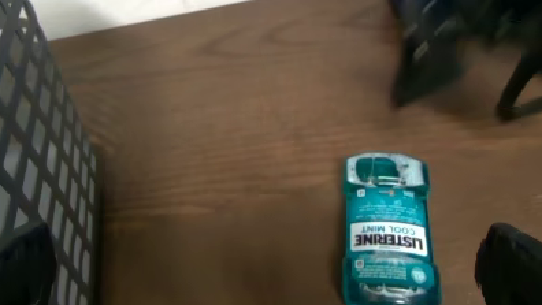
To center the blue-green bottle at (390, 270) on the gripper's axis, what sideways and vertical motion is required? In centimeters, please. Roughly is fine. 9 cm right, 19 cm down.
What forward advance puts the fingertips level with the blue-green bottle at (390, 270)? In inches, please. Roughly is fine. 6 in.
